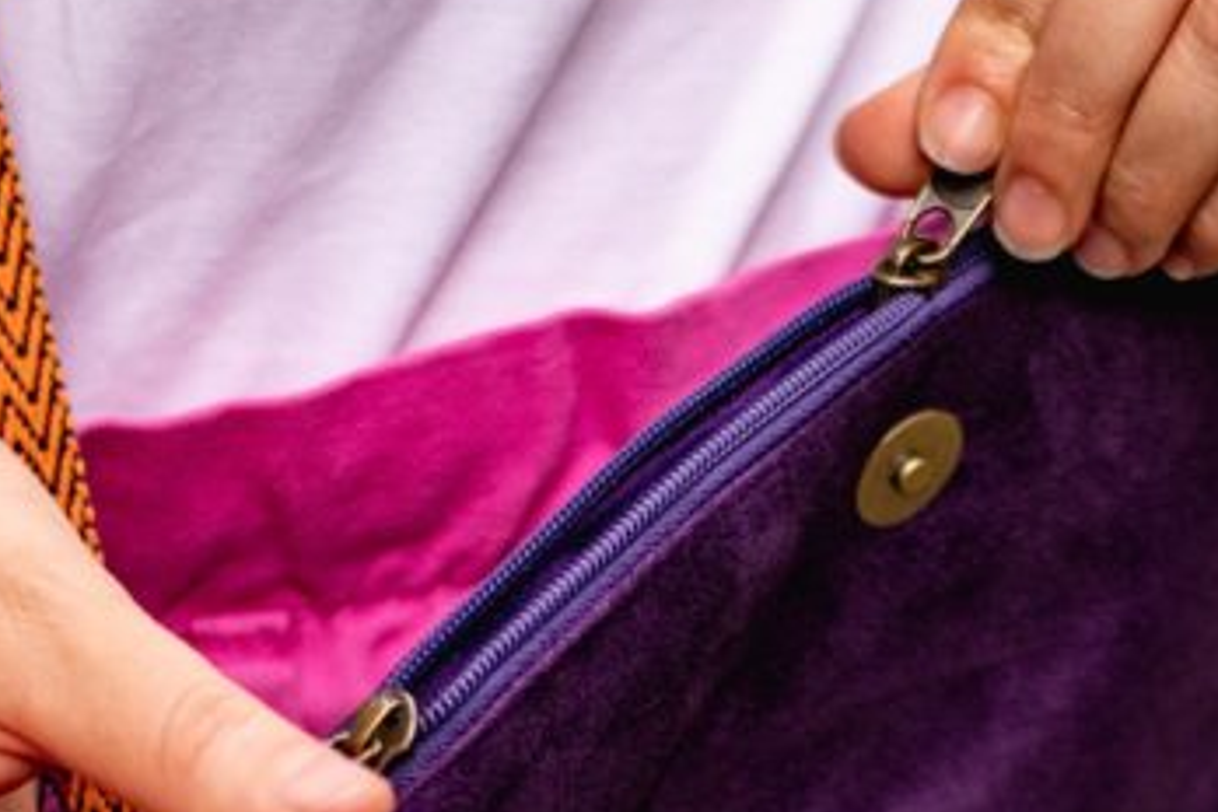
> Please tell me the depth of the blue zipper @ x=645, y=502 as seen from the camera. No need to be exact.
0.69 metres
